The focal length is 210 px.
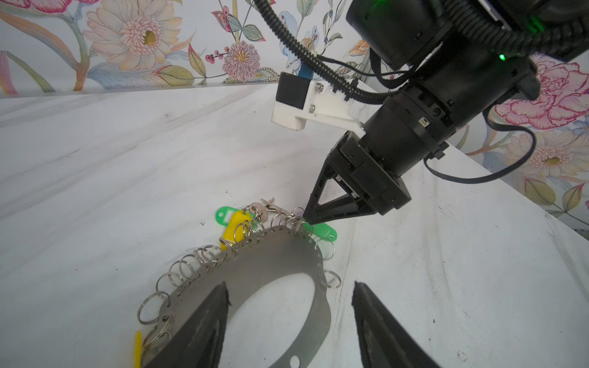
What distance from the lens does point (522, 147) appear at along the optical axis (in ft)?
1.640

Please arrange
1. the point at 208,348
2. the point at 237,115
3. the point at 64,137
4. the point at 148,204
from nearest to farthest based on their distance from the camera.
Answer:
the point at 208,348 < the point at 148,204 < the point at 64,137 < the point at 237,115

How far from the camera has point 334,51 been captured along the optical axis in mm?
616

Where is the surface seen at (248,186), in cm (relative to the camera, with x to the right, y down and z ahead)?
(-5.9, 1.1, 28.1)

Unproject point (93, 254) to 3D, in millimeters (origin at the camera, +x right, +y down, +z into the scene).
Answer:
(-180, 64, 187)

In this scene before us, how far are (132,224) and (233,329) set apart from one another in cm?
14.2

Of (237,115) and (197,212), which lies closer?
(197,212)

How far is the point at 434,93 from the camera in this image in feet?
0.487

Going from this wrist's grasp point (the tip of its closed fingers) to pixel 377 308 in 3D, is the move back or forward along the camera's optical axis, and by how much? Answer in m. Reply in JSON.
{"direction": "back", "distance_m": 0.019}

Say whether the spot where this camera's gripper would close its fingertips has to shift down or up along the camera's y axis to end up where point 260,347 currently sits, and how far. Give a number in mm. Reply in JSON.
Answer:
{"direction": "down", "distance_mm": 82}

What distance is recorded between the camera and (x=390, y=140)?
0.544 feet

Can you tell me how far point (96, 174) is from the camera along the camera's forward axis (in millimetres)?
237

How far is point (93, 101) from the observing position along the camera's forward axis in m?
0.314

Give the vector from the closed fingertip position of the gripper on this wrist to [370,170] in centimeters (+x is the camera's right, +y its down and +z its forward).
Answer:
(6.2, -5.6, 6.7)

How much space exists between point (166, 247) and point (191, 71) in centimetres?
36.1

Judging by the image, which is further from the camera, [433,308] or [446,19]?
[433,308]

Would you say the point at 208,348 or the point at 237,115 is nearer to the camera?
the point at 208,348

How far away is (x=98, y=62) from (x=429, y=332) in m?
0.580

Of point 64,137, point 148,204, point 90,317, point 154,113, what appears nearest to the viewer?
point 90,317

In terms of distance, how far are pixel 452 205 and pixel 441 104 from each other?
11.79 inches

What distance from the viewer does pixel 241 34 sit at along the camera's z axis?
43.7 cm

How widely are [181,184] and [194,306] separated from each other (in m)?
0.136

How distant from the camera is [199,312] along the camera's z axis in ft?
0.244

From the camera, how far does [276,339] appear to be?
0.180 m

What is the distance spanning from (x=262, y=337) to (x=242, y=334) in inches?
0.69

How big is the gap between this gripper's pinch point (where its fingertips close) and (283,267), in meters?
0.134

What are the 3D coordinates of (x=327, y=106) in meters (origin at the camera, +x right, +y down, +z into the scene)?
(0.031, -0.059, 0.182)
